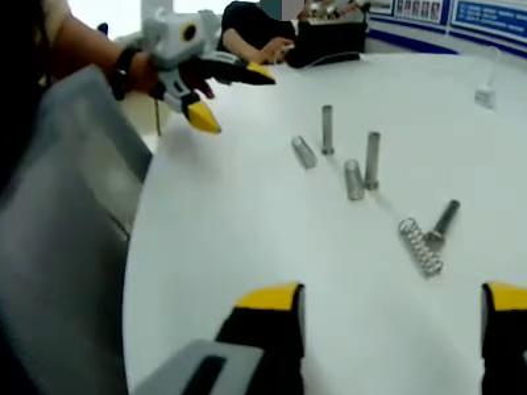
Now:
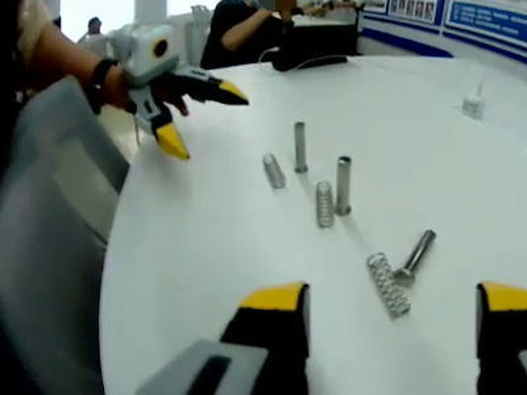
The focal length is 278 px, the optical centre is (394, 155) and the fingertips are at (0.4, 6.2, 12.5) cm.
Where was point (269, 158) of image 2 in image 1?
[298, 140]
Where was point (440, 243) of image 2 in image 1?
[463, 214]
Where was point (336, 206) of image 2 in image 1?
[365, 181]
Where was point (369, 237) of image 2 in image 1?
[397, 207]
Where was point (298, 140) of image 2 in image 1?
[326, 122]
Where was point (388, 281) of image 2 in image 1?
[419, 243]
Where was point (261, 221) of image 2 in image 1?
[293, 197]
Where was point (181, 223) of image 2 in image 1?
[209, 203]
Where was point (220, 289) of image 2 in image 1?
[247, 269]
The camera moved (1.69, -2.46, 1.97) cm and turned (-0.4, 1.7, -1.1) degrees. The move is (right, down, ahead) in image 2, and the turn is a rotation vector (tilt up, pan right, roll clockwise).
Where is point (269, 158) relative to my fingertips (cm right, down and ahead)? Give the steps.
Match in image 1: (298, 140)
Lens distortion: small
Without the rotation = (298, 140) rotated by (0.4, -1.7, 1.1) degrees = (289, 136)
Disparity in y = 136 - 158 = -22 px
Pixels from centre = 136 - 155 = -19 px
Depth = (focal length * move down - pixels from centre * move ahead) / disparity = (278 * (-2.46) - (-19) * 1.97) / (-22) = (-683.88 - (-37.43)) / (-22) = -646.45 / (-22) = 29.4 cm
Right of the camera ~ -14.3 cm
Down from the camera ~ 0.4 cm
From the fingertips = (right, down, depth) - fingertips = (-14.3, 0.4, 29.4) - (0.4, 6.2, 12.5) = (-14.7, -5.8, 16.9) cm
Would the fingertips close on that exact spot? no
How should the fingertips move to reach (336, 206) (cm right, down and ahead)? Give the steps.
Match in image 1: (365, 181)
Lens distortion: small
Without the rotation = (365, 181) rotated by (0.4, -1.7, 1.1) degrees = (356, 178)
Disparity in y = 178 - 206 = -28 px
Pixels from centre = 178 - 155 = 23 px
Depth = (focal length * move down - pixels from centre * move ahead) / disparity = (278 * (-2.46) - 23 * 1.97) / (-28) = (-683.88 - 45.31) / (-28) = -729.19 / (-28) = 26.0 cm
Right of the camera ~ -5.6 cm
Down from the camera ~ 4.9 cm
From the fingertips = (right, down, depth) - fingertips = (-5.6, 4.9, 26.0) - (0.4, 6.2, 12.5) = (-6.0, -1.3, 13.5) cm
Would the fingertips close on that exact spot? no
